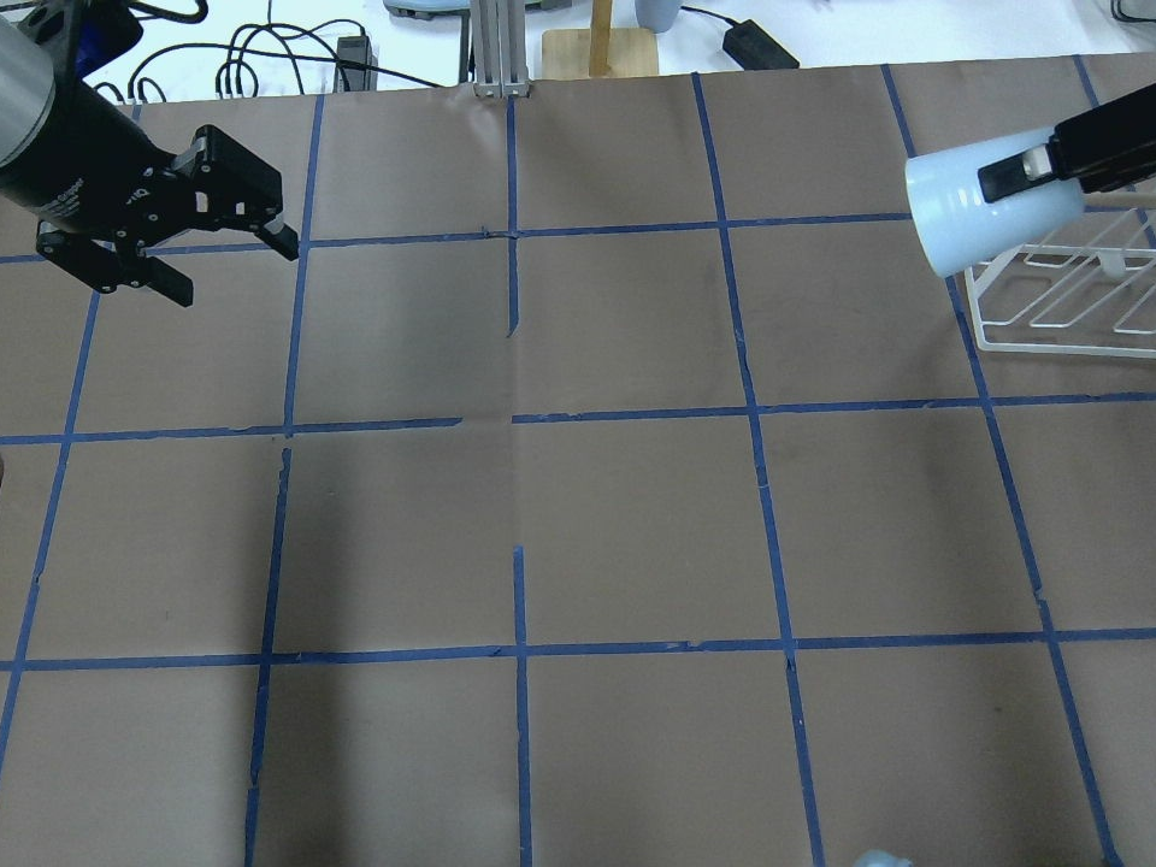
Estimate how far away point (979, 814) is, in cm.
71.4
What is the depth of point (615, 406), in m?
0.883
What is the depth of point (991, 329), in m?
0.897
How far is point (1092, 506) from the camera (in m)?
0.811
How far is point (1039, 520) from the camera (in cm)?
80.7
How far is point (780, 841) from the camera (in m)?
0.707
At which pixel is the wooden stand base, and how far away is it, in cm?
(602, 49), 114.4 cm
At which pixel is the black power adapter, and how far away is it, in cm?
(744, 42), 115.7 cm
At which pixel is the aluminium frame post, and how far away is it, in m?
(501, 70), 1.028 m
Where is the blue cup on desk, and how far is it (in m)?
(653, 16), 1.178 m
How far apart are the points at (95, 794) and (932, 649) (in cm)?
76.7
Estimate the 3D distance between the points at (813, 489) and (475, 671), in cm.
37.7
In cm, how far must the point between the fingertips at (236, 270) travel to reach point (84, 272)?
9.4
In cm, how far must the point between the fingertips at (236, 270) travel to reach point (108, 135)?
14.3
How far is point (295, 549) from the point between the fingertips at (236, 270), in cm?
34.8
